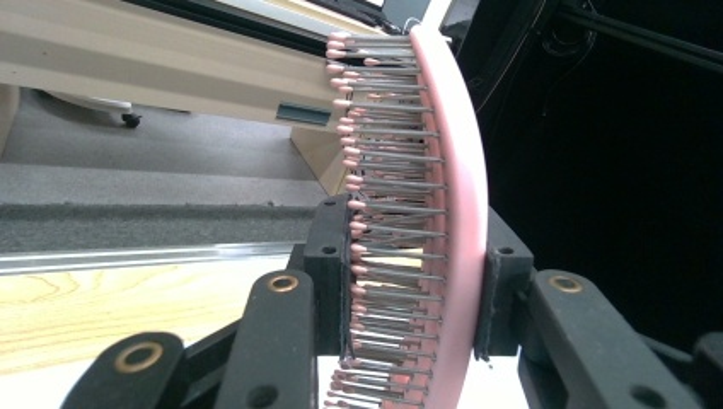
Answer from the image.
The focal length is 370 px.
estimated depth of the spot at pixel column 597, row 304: 7 cm
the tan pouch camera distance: Not in view
